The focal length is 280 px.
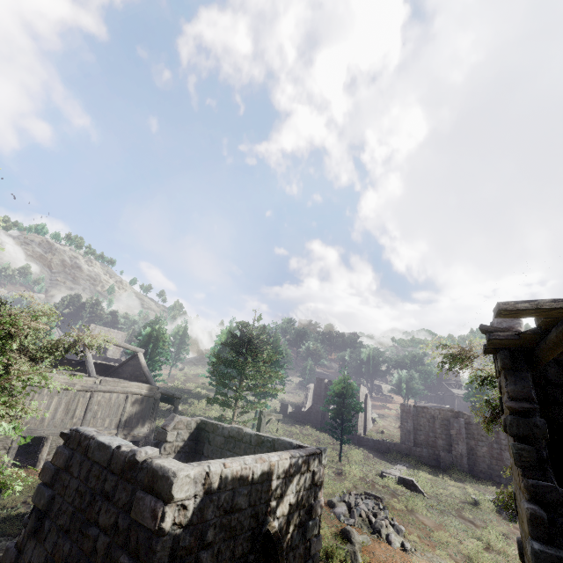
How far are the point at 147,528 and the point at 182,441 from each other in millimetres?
7139

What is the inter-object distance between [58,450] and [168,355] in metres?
29.2

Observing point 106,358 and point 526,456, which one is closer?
point 526,456

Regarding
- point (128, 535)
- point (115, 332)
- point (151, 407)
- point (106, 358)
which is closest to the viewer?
point (128, 535)

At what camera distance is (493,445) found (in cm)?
2833

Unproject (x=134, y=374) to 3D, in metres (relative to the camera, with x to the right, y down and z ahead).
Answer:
(-12.78, 8.05, 24.42)

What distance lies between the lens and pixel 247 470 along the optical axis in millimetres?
6039

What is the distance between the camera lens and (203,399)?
4022 cm

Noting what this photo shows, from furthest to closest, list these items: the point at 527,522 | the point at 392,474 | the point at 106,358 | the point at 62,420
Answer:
the point at 106,358, the point at 392,474, the point at 62,420, the point at 527,522

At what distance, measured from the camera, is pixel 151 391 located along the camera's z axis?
21562 millimetres

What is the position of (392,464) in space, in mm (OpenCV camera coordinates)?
(11310, 18641, 28609)

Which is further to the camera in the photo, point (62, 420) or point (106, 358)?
point (106, 358)

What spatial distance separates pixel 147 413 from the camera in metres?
21.1

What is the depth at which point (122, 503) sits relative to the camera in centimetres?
497

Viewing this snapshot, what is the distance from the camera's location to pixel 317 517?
8.16m

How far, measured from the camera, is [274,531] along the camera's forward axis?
6480mm

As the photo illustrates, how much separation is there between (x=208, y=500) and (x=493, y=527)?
21.7m

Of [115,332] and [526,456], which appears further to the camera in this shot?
[115,332]

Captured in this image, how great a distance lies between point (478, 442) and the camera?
2900 centimetres

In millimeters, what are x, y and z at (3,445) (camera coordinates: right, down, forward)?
(-14466, 8551, 14672)

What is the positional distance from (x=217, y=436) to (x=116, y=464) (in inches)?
244

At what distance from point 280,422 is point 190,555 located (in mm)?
32807

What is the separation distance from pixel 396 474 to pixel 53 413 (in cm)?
2533
